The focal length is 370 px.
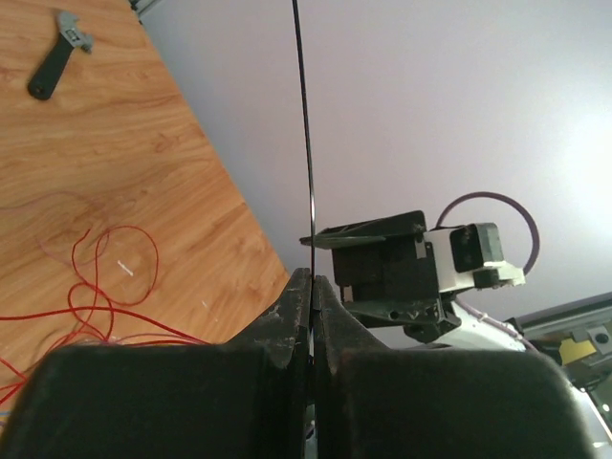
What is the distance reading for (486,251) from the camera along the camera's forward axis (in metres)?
0.32

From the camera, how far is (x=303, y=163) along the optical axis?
32.54 inches

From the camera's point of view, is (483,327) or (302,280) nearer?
(302,280)

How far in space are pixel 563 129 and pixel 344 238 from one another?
608 millimetres

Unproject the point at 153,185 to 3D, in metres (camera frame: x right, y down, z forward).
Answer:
(-0.246, -0.073, 0.578)

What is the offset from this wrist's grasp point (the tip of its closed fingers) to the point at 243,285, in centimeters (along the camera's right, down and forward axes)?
(-12.7, 7.9, 54.6)

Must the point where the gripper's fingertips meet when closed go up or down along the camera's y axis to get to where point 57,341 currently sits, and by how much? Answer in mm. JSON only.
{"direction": "down", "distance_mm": 90}

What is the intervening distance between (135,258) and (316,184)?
44.7cm

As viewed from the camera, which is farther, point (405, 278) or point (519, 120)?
point (519, 120)

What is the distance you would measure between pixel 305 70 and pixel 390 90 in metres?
0.18

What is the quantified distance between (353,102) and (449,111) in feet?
0.62

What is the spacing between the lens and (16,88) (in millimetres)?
432

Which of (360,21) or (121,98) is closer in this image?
(121,98)

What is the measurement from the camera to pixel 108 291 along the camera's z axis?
43.9 cm

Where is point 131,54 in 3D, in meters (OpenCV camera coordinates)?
(-0.322, -0.317, 0.658)

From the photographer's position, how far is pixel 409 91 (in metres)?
0.73

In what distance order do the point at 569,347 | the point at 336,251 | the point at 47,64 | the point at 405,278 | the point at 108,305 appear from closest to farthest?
the point at 405,278 < the point at 336,251 < the point at 108,305 < the point at 47,64 < the point at 569,347

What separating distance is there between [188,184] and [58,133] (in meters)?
0.23

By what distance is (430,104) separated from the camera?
0.73 meters

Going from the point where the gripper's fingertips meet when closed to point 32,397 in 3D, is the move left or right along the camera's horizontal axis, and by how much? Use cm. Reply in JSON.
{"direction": "left", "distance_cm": 2.3}

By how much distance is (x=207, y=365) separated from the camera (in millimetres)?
34

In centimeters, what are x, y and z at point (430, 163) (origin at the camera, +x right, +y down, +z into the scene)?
(24.6, -14.4, 77.1)

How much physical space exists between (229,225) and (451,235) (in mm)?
477

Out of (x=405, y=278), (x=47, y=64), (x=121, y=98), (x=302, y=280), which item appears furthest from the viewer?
(x=121, y=98)

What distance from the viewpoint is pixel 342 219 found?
2.818ft

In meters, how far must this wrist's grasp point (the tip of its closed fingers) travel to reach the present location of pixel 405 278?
0.22

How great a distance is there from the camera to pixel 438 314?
33.8 centimetres
